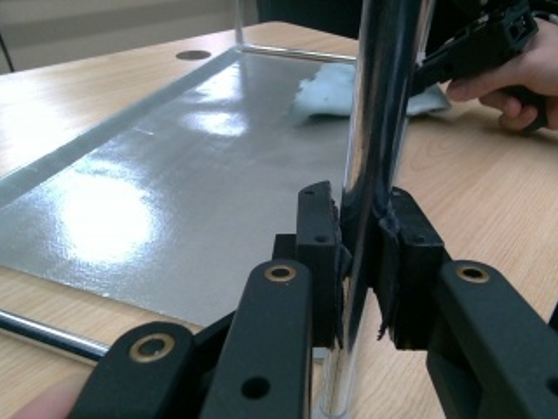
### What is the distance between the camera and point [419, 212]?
approx. 8.9 centimeters

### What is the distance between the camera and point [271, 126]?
approx. 36.8 centimeters

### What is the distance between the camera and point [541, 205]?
approx. 26.1 centimeters

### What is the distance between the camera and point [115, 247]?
approx. 24.1 centimeters

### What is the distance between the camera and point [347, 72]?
approx. 40.6 centimeters

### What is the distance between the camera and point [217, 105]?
approx. 40.9 centimeters

